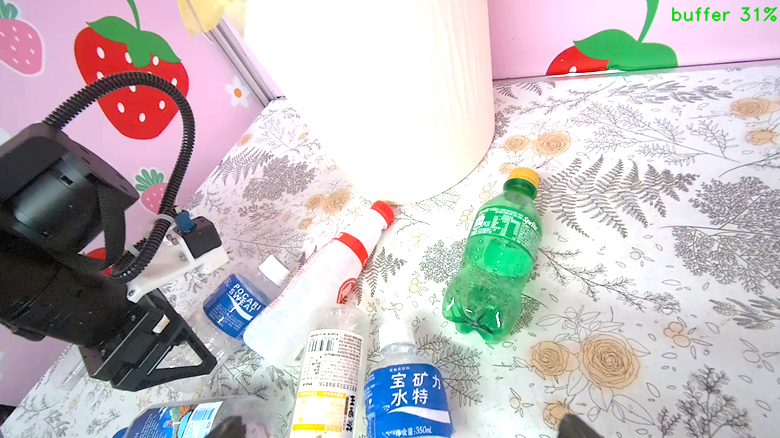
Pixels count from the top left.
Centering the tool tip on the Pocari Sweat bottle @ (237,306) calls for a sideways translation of 170 mm to the left.
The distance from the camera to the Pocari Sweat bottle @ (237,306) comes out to 339 mm.
